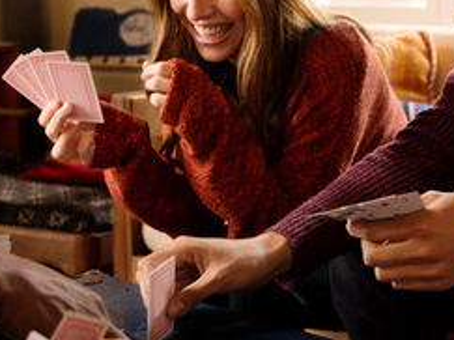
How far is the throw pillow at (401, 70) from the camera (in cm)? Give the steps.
Edge pixels: (405, 31), (405, 101)
Real size ≈ 19.3 cm
Size in pixels = 101 - 31 = 70 px
Focal length ≈ 910 px
Depth = focal length · real size / size in pixels = 910 · 19.3 / 70 = 250.9 cm
